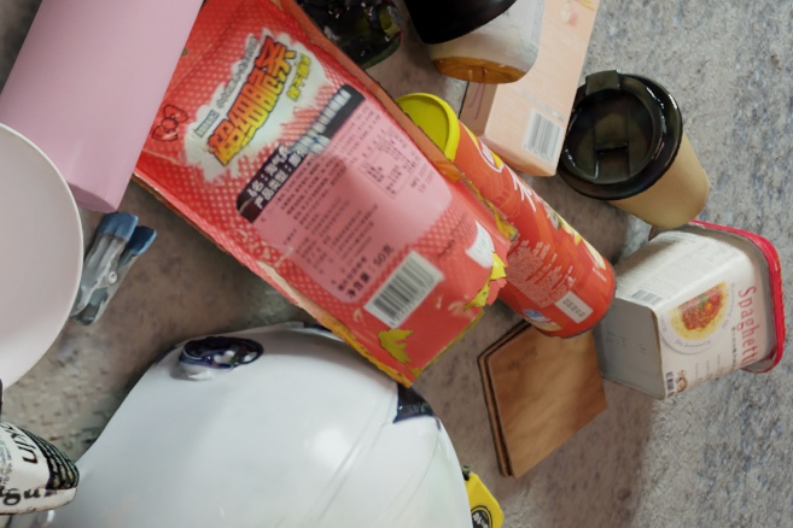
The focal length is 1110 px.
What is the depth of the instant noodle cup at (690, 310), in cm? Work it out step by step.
Edges: (594, 330), (784, 328)
Actual span across the view ~ 14.4 cm
Apparent span = sqrt((784 - 594)**2 + (330 - 328)**2) = 190 px
Distance = focal length * actual span / apparent span = 1110 * 14.4 / 190 = 84.1 cm
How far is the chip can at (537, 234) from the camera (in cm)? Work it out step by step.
Edges: (396, 100), (606, 312)
Actual span across the view ~ 18.7 cm
Apparent span = sqrt((606 - 396)**2 + (312 - 100)**2) = 298 px
Distance = focal length * actual span / apparent span = 1110 * 18.7 / 298 = 69.7 cm
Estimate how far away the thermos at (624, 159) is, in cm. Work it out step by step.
Edges: (568, 120), (709, 184)
Actual span across the view ~ 11.1 cm
Apparent span = sqrt((709 - 568)**2 + (184 - 120)**2) = 155 px
Distance = focal length * actual span / apparent span = 1110 * 11.1 / 155 = 79.5 cm
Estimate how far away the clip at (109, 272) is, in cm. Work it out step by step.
Edges: (138, 219), (71, 312)
Actual span across the view ~ 5.5 cm
Apparent span = sqrt((138 - 71)**2 + (312 - 219)**2) = 115 px
Distance = focal length * actual span / apparent span = 1110 * 5.5 / 115 = 53.1 cm
